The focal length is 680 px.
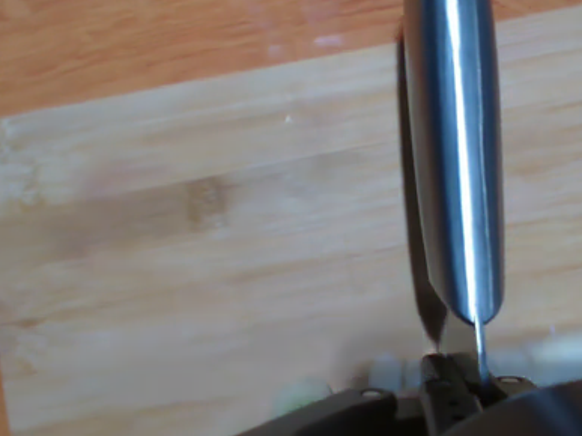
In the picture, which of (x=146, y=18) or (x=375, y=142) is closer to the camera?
(x=375, y=142)

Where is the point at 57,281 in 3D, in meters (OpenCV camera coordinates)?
(-0.084, 0.023, 0.252)

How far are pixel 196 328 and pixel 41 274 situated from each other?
60 mm

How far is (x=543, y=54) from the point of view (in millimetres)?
246

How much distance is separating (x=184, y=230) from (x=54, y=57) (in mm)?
94

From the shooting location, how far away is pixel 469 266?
169mm

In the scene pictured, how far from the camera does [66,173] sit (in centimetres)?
25.6

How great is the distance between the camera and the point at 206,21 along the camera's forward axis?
0.907 feet

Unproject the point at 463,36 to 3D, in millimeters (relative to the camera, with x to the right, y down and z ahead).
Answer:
(43, -45, 168)

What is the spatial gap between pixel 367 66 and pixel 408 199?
0.052m

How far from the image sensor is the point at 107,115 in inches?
10.11

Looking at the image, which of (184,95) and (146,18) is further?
(146,18)

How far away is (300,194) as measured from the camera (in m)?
0.248

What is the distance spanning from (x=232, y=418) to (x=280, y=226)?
7.0cm

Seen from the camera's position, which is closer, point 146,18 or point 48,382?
point 48,382

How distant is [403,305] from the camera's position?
0.792 feet

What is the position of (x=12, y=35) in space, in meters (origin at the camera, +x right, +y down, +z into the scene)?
(-0.112, -0.074, 0.283)

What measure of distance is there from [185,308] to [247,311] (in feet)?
0.073

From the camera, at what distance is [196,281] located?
24.8cm

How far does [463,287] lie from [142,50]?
0.563 feet

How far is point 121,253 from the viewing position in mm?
251
